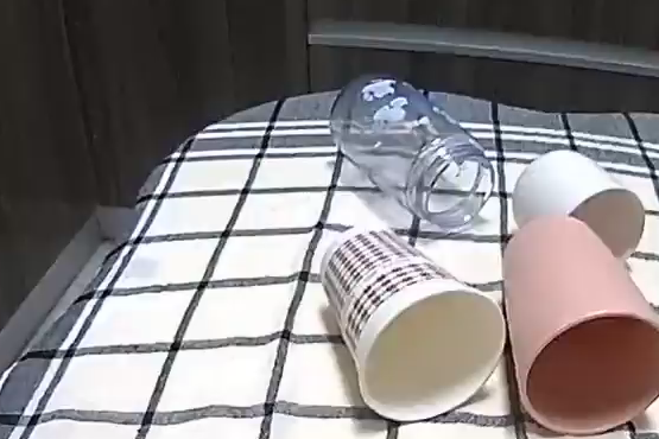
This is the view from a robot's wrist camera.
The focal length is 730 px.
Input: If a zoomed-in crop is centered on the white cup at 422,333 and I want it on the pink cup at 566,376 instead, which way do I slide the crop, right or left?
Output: right
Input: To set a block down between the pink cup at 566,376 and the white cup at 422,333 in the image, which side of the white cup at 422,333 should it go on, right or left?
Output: right
